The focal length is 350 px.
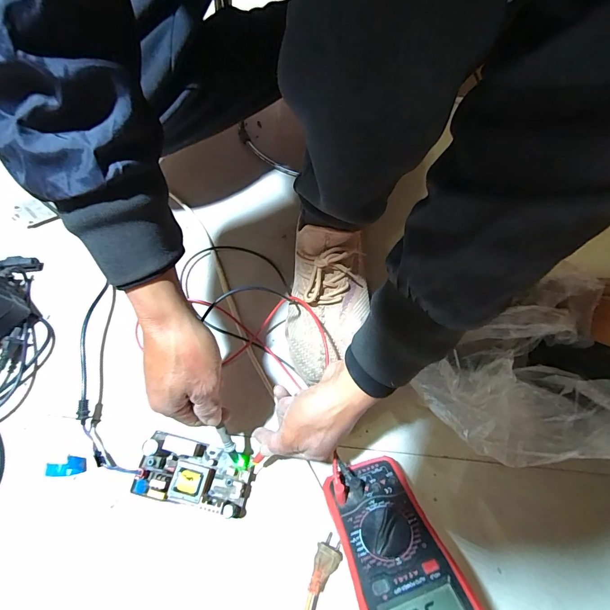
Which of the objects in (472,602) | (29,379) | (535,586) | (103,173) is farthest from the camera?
(29,379)

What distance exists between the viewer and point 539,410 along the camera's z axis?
353mm

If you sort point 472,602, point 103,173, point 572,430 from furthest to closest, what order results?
point 572,430 > point 472,602 > point 103,173

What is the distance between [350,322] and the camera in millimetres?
435

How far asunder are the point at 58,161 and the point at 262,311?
298mm

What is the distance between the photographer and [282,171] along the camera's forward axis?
594mm

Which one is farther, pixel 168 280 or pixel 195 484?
pixel 195 484

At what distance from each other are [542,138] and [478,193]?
0.124 ft

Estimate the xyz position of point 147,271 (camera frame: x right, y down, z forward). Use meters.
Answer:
(-0.122, -0.026, 0.273)

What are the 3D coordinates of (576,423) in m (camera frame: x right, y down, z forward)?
(0.252, 0.110, 0.327)

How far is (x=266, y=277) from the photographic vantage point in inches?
20.39

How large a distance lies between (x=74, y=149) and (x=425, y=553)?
0.410 m

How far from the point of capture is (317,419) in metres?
0.311

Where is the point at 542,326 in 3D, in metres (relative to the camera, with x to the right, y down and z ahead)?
(0.238, 0.021, 0.353)

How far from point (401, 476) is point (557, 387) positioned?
18.1 centimetres

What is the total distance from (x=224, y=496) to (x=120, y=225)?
0.306 meters

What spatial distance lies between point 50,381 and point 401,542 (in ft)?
1.515

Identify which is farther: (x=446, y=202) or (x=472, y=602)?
(x=472, y=602)

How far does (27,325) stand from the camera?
1.584 ft

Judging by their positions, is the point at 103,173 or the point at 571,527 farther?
the point at 571,527

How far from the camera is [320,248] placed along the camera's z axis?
409mm

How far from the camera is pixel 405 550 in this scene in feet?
1.024

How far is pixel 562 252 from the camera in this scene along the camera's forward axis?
199mm
